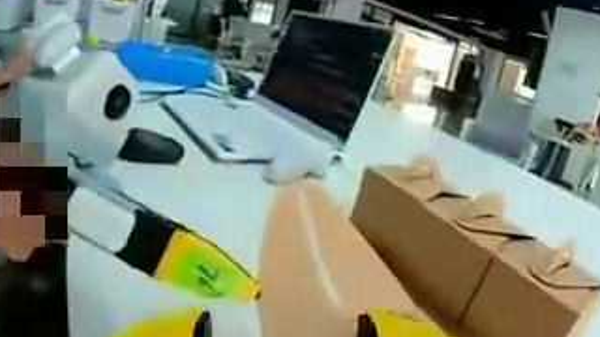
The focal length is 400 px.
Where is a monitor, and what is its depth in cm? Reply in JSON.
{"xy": [325, 66], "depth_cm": 80.2}
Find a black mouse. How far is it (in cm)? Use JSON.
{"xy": [147, 146], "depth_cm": 50.5}
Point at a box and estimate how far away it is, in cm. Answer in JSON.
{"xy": [537, 300], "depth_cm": 23.9}
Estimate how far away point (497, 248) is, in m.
0.30
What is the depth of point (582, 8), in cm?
406.0
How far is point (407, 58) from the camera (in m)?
5.07
